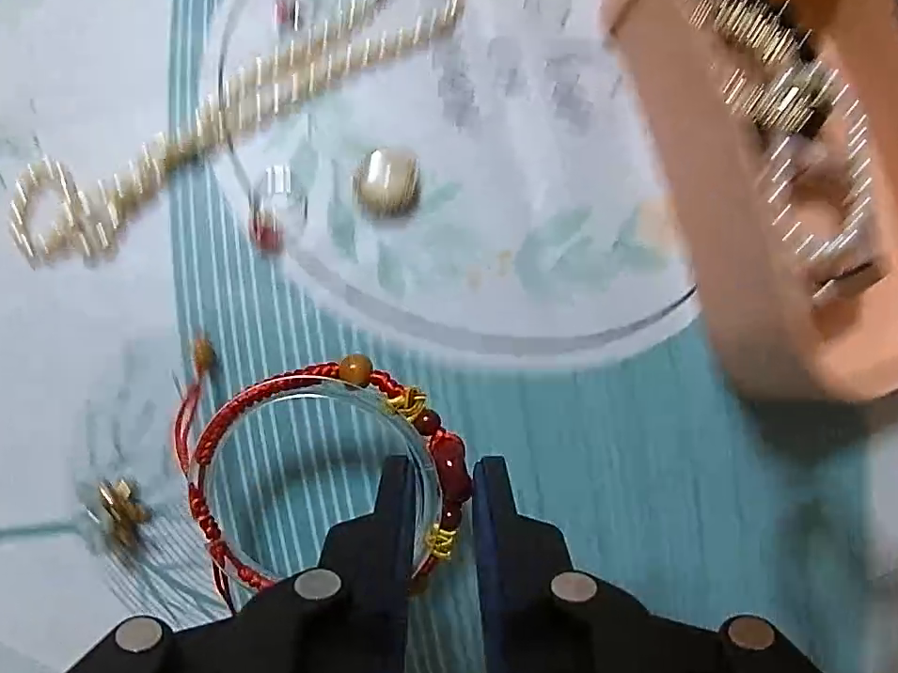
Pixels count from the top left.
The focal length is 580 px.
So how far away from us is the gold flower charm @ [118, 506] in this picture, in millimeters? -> I'd estimate 150 millimeters.
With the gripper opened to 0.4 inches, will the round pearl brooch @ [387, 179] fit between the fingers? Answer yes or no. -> No.
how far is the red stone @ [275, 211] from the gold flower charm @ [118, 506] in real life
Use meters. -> I get 0.102 meters.
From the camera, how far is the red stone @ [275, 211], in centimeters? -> 16.9 centimeters, roughly.
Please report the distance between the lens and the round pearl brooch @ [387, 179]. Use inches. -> Roughly 6.8 inches from the viewpoint.
